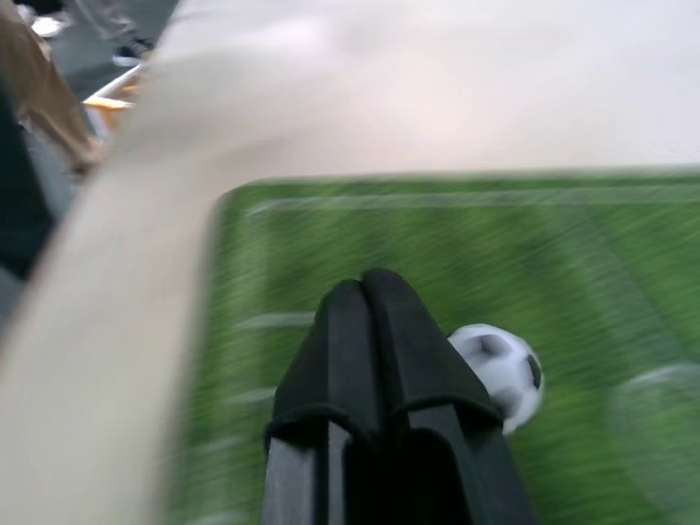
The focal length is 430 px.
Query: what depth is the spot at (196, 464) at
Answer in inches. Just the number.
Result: 4
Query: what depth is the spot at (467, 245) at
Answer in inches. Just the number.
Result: 5
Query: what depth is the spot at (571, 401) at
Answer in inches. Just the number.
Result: 4
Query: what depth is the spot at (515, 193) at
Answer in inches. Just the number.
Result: 6
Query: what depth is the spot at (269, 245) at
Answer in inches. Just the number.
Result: 5
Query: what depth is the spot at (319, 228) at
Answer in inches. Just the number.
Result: 5
